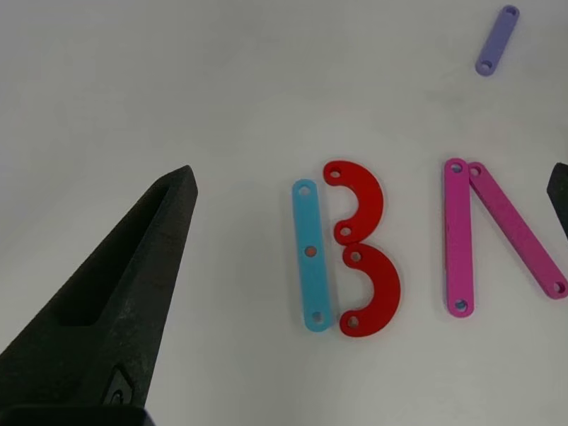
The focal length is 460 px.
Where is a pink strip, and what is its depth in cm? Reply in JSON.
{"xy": [547, 274], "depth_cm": 35.4}
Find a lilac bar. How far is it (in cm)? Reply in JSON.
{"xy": [503, 26], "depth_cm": 44.5}
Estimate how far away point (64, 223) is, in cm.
36.9
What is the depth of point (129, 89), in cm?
41.7
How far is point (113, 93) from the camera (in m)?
0.416
